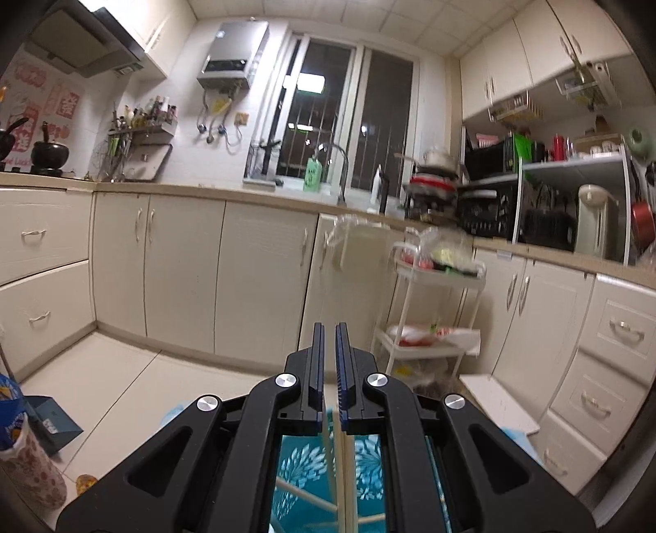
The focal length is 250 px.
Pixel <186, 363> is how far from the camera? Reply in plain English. The distance between the camera and pixel <186, 363> comes out to 988 mm.
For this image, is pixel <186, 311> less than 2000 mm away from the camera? yes
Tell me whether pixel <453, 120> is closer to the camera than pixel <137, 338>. no
